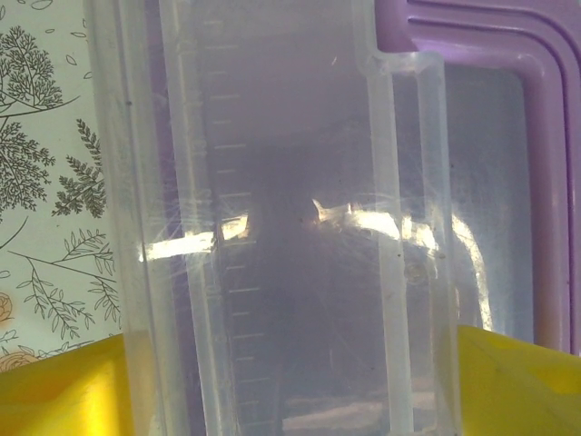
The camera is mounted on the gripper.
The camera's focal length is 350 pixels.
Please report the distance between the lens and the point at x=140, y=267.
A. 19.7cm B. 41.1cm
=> A
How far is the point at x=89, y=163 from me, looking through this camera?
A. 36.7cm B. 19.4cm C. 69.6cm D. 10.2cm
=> B
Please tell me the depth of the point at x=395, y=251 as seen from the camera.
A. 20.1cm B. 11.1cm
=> A
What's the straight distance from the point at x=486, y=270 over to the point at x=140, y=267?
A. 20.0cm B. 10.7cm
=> A
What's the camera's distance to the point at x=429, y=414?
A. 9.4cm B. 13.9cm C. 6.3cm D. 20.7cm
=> D
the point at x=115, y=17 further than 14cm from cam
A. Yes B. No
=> A
